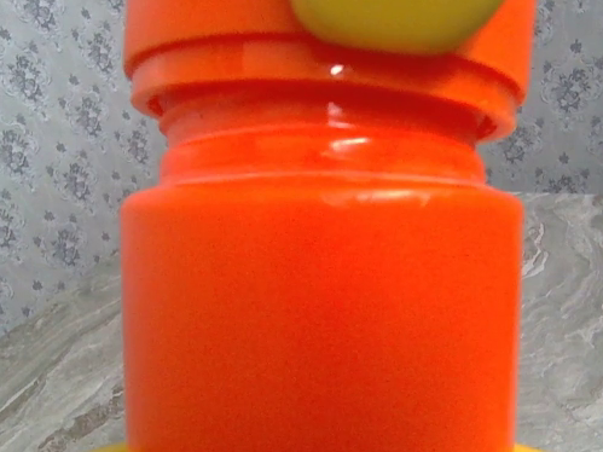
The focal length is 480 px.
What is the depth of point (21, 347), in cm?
50.4
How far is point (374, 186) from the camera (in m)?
0.048
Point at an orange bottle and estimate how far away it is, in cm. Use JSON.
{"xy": [322, 250], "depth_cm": 4.7}
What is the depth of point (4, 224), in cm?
53.9
